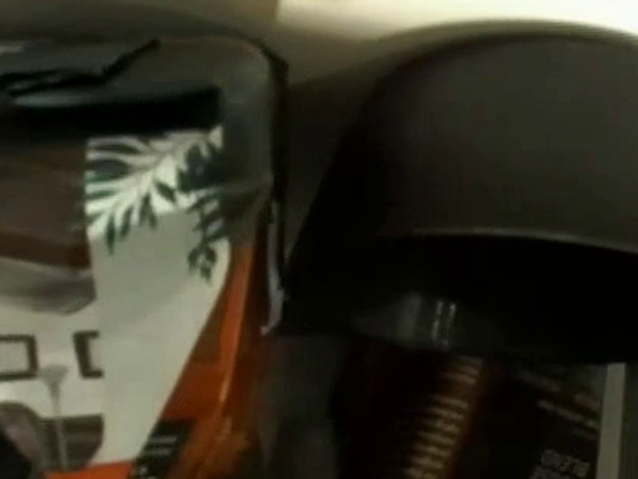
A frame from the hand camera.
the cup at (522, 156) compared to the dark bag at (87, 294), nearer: the dark bag
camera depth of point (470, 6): 21.1 centimetres
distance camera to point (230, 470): 21.9 centimetres
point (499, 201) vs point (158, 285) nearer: point (158, 285)
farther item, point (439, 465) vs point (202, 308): point (439, 465)
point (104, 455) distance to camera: 15.0 centimetres
